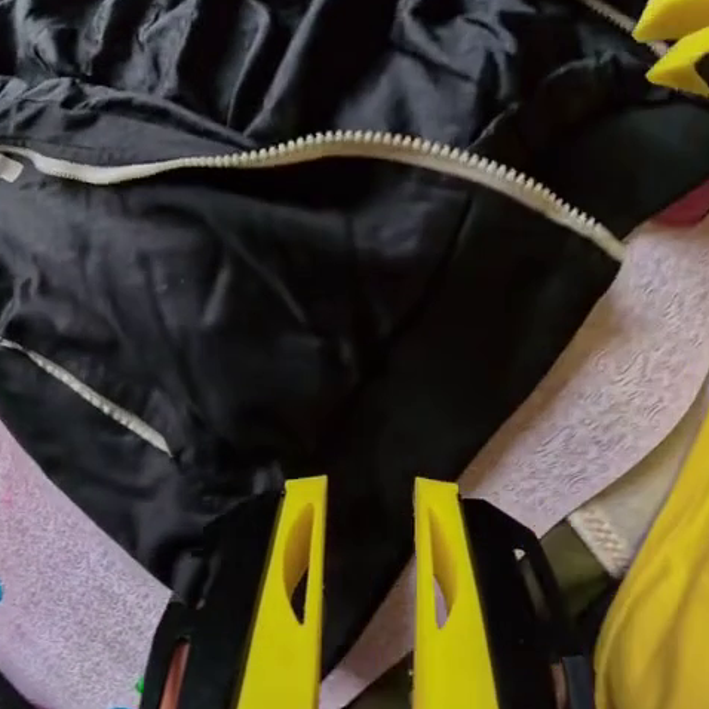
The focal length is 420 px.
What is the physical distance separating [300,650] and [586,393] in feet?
0.67

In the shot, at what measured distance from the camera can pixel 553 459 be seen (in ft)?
0.68

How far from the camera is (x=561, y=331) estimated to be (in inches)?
7.78

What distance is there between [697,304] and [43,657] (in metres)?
0.56

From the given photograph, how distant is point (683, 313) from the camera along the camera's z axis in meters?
0.21

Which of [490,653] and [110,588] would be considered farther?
[110,588]

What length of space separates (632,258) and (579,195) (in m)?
0.05

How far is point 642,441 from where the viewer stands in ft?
0.67

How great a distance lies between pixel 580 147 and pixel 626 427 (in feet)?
0.51

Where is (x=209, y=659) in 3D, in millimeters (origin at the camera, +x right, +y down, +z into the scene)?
(-27, 53, 58)

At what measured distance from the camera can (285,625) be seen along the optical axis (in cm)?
6.7

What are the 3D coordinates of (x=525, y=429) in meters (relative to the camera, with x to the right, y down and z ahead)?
(0.090, 0.035, 0.207)

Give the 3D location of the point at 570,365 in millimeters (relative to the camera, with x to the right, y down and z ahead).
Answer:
(114, 0, 209)

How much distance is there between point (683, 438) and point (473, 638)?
0.23 meters

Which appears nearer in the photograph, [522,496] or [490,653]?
[490,653]

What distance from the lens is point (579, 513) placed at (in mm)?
206

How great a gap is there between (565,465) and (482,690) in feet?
0.58

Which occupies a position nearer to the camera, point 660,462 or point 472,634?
point 472,634

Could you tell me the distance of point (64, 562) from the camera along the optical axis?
0.775 feet

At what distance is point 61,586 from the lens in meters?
0.23

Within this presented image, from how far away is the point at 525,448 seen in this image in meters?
0.21
